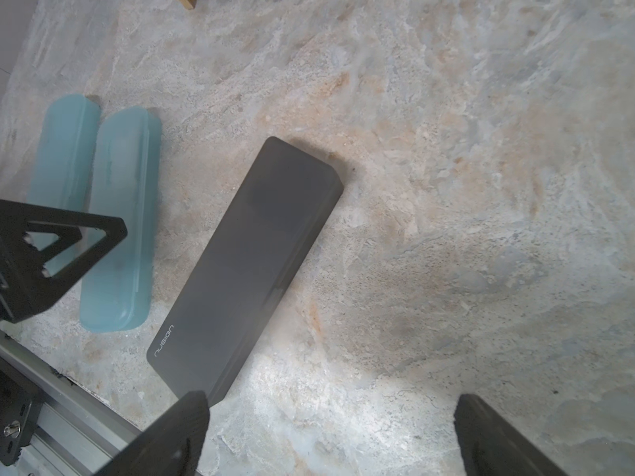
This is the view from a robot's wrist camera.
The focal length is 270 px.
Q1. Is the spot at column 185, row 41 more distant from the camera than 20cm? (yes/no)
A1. Yes.

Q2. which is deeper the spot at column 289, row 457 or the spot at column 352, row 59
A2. The spot at column 352, row 59, by depth.

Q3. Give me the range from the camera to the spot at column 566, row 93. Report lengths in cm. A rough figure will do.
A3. The depth is 17cm.

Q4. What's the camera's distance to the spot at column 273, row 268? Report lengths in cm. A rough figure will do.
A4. 20cm from the camera.

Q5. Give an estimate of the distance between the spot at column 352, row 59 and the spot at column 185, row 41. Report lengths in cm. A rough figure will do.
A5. Looks like 21cm.

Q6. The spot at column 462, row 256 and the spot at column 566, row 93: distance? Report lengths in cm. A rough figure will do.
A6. Estimated: 12cm.

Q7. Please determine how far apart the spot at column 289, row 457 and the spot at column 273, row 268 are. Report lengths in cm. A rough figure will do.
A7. My estimate is 13cm.

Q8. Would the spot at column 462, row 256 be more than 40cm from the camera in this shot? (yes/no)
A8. No.

